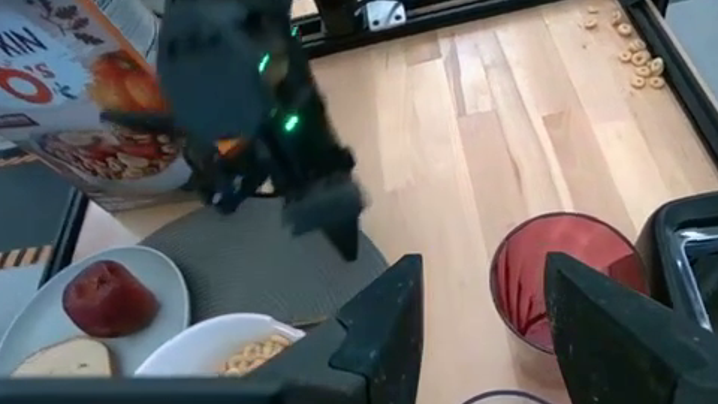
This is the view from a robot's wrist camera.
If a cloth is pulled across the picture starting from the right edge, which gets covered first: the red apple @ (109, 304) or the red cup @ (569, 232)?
the red cup

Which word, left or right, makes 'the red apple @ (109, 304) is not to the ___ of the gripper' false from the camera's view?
left

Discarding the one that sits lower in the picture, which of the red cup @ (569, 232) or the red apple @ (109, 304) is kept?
the red cup

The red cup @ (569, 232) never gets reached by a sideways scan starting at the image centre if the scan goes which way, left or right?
left

